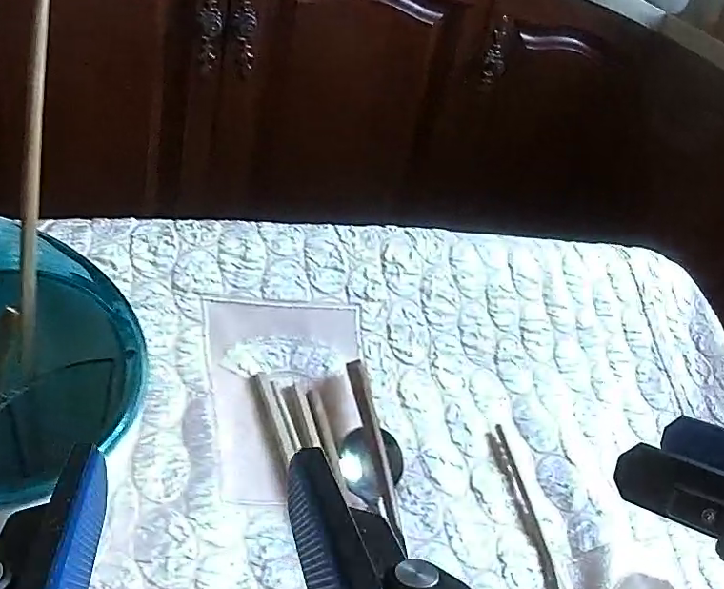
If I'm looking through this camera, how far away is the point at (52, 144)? It's roughly 28.1 in from the lens.
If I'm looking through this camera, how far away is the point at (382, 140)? It's roughly 36.2 in from the lens.
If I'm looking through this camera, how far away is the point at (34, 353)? It's roughly 8.1 in from the lens.
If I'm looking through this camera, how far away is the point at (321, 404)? It's roughly 13.6 in from the lens.
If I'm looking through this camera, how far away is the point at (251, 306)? It's roughly 14.3 in from the lens.
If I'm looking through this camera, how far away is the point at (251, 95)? It's roughly 31.0 in from the lens.
